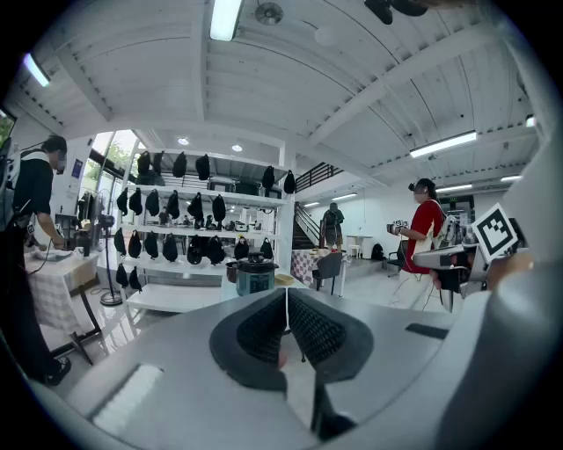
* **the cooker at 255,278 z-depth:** 0.72 meters
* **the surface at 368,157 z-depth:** 2.62 meters
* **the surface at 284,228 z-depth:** 2.03 meters
